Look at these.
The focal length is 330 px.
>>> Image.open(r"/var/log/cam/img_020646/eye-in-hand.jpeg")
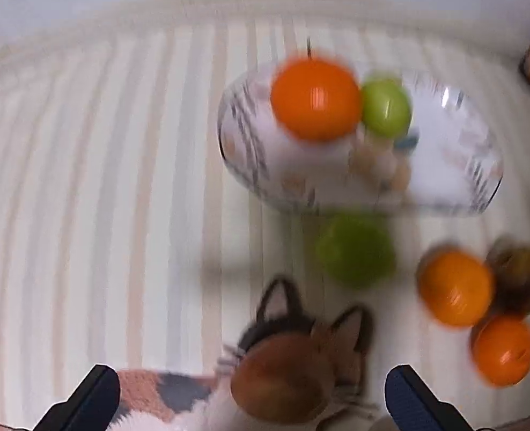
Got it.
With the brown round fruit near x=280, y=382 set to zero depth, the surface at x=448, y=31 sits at 7.6 in.
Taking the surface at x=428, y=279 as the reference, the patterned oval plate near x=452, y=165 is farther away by 2.3 in.
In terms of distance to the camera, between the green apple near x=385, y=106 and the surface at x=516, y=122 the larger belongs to the surface at x=516, y=122.
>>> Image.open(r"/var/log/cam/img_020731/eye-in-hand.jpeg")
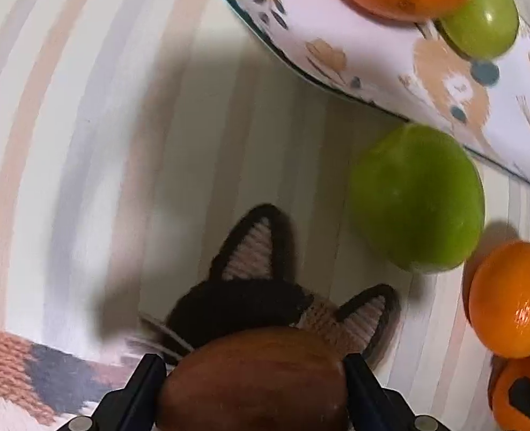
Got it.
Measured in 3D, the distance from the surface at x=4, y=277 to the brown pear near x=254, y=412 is 4.8 in.
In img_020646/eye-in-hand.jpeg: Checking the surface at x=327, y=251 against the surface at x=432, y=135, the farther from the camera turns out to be the surface at x=432, y=135.
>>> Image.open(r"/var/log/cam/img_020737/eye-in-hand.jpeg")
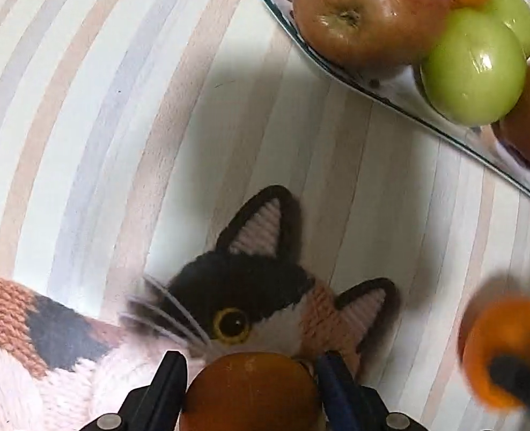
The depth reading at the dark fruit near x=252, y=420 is 3.4 in.
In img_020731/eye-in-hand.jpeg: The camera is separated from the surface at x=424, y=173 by 4.1 in.
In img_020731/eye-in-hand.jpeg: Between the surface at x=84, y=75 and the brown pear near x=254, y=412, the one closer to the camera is the brown pear near x=254, y=412.
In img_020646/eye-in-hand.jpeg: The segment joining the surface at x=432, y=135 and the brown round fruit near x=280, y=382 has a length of 10.5 in.
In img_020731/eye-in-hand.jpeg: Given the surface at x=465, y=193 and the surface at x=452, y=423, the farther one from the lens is the surface at x=452, y=423.
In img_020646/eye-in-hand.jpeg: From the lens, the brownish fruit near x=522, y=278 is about 7.9 in away.
